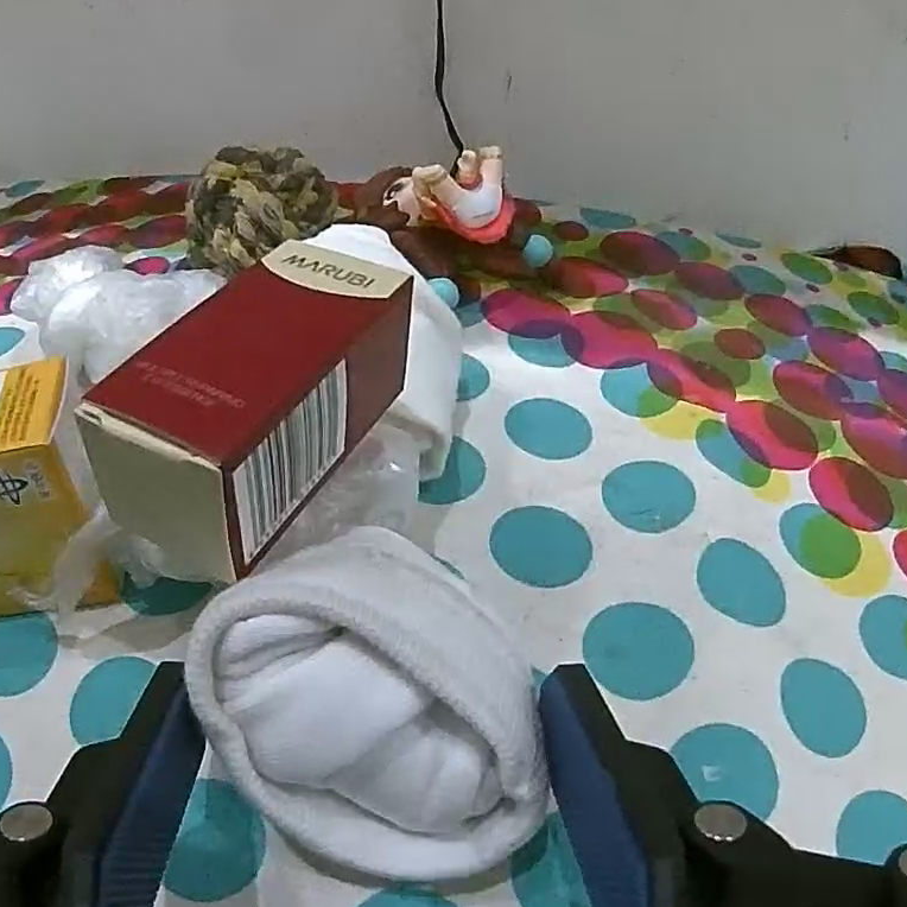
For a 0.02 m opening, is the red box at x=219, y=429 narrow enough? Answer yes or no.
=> no
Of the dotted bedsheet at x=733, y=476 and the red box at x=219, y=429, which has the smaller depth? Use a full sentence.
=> Of the red box at x=219, y=429 and the dotted bedsheet, the one nearer the lens is the red box.
